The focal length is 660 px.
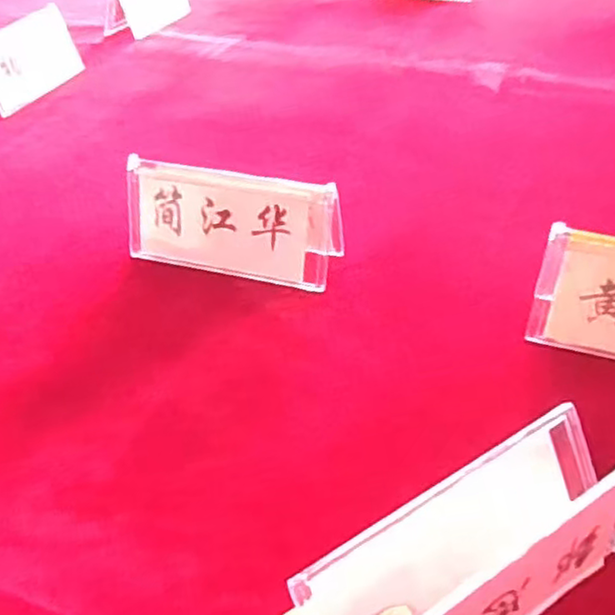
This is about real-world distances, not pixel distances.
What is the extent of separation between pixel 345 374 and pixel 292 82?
0.63 meters

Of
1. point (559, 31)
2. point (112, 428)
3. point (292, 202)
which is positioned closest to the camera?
point (112, 428)

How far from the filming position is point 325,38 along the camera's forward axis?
1.26 meters

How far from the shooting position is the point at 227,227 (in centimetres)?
66.5

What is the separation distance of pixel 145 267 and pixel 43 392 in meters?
0.18

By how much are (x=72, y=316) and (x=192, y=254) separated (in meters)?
0.13

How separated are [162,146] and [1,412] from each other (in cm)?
45.9

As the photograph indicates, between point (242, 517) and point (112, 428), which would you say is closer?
point (242, 517)

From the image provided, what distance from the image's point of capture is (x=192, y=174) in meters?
0.67

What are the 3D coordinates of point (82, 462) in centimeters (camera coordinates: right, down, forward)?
(-16.9, 11.7, 49.1)

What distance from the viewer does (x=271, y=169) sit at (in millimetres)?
850

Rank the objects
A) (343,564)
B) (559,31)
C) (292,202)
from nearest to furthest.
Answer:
(343,564), (292,202), (559,31)

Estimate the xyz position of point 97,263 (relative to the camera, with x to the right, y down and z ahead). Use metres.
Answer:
(-0.220, -0.045, 0.699)

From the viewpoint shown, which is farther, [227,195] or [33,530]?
[227,195]

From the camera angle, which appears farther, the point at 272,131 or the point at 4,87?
the point at 4,87

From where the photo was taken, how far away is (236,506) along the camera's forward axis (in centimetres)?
46.3

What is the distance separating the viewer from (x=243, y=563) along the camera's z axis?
42.9 centimetres

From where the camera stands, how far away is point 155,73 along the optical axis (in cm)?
115.2

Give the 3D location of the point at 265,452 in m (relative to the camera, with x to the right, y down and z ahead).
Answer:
(-0.032, 0.110, 0.497)

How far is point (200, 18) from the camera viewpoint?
1420 millimetres

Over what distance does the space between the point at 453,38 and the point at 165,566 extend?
45.64 inches

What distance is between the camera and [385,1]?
1.43m

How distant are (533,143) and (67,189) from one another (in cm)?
60.9
